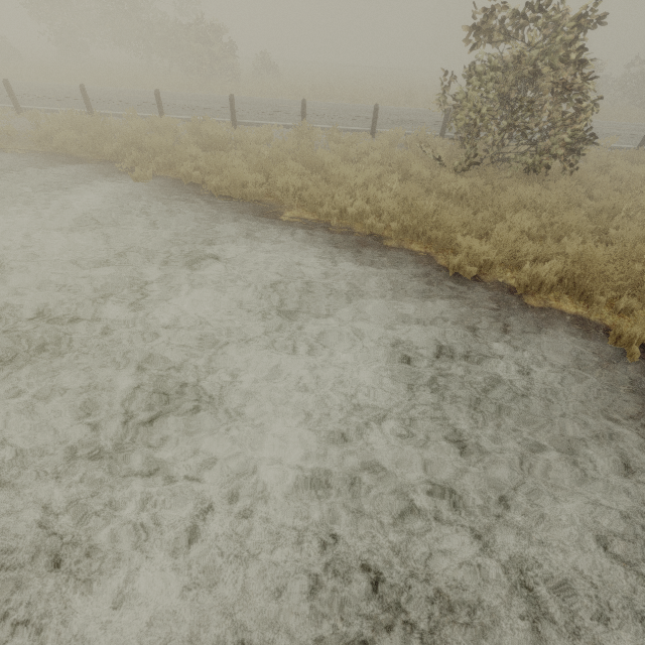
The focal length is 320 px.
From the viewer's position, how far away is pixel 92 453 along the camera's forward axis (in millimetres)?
2928

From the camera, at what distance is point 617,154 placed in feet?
32.4

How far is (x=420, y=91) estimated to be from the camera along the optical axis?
77.2 ft

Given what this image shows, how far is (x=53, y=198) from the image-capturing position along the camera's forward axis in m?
6.96

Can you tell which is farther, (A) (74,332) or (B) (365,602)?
(A) (74,332)

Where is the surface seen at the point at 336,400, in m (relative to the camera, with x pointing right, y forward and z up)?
(0.15, 3.47, -0.84)

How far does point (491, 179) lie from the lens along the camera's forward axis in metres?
7.88

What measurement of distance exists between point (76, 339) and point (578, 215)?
821 cm

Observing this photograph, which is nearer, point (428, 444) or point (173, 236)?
point (428, 444)

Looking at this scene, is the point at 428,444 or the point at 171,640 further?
the point at 428,444

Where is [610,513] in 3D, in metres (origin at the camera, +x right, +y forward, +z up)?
(2.43, 2.73, -1.62)

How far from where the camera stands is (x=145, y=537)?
8.13 ft

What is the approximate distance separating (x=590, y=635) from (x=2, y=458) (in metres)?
4.76

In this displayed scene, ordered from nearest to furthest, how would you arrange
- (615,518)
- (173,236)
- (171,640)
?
(171,640) → (615,518) → (173,236)

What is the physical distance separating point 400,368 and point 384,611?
222 centimetres

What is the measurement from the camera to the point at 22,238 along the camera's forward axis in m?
5.70

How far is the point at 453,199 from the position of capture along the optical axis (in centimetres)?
728

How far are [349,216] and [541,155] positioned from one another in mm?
5380

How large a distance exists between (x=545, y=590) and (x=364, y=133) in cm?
1307

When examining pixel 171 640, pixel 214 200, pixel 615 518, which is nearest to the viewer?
pixel 171 640

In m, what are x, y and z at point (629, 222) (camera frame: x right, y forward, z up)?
(5.92, 6.23, 1.94)

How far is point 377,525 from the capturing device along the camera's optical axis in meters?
2.60

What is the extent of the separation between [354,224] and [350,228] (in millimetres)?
209
